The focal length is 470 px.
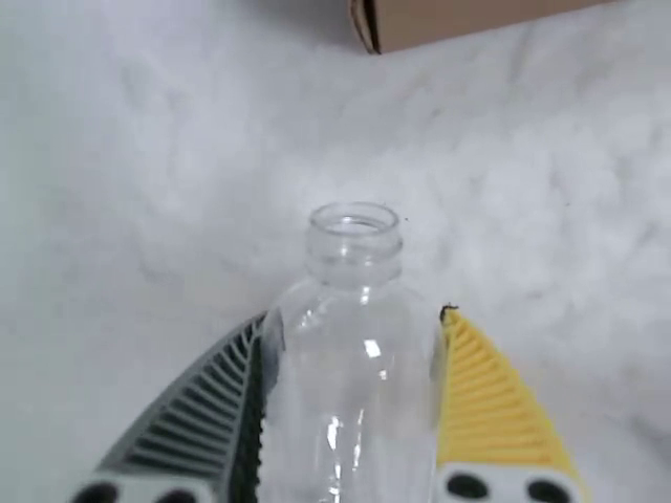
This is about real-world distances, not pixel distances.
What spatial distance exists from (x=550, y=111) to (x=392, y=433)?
10.4 cm

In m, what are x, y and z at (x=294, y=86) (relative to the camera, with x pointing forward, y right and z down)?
(0.145, -0.013, -0.051)

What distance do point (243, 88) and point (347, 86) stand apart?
3.2 centimetres

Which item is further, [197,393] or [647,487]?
[647,487]

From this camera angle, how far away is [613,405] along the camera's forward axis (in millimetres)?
144

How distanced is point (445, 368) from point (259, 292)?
0.07m

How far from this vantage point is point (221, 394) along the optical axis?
0.10 meters

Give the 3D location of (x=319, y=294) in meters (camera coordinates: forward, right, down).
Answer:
(0.146, -0.006, 0.013)

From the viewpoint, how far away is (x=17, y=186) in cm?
16.2

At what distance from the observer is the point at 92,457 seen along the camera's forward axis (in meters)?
0.17

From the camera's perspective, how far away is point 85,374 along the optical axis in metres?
0.17

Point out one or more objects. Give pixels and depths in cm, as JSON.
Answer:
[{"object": "uncapped bottle", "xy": [355, 367], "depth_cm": 14.1}]

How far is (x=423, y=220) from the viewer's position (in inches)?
5.68

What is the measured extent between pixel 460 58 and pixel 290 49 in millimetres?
50

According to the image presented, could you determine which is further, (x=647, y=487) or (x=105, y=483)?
(x=647, y=487)

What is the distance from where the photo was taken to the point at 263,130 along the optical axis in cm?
14.8

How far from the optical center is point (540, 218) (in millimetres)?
140
